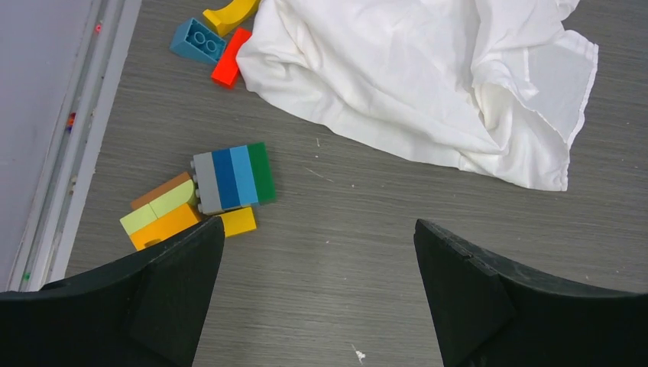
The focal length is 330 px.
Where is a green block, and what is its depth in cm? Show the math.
Location: (264, 183)
Opposite edges: (256, 143), (268, 201)
Size in pixels = √((268 − 256)² + (201 − 143)²) = 59 px
Real size ≈ 6.6 cm
Depth = focal length × real size / size in pixels = 330 × 6.6 / 59 = 36.9 cm
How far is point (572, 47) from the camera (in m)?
0.468
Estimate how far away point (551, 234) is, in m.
0.415
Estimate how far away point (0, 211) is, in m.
0.349
